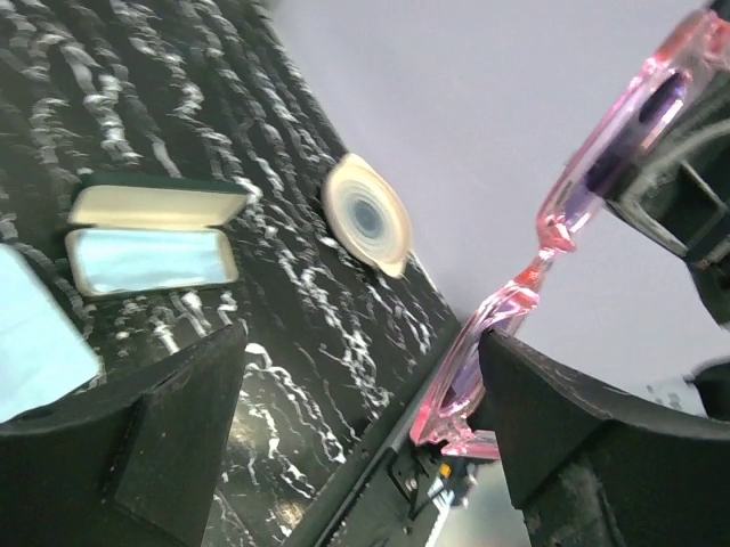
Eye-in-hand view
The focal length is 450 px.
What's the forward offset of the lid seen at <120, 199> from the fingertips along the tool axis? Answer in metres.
0.228 m.

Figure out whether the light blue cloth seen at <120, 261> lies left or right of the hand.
Left.

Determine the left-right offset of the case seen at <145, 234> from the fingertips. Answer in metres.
Left by 0.225 m.

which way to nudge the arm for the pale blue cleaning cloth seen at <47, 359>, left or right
Left.

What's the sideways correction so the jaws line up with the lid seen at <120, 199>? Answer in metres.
Left by 0.222 m.

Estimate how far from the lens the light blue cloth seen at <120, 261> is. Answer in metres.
0.425 m.

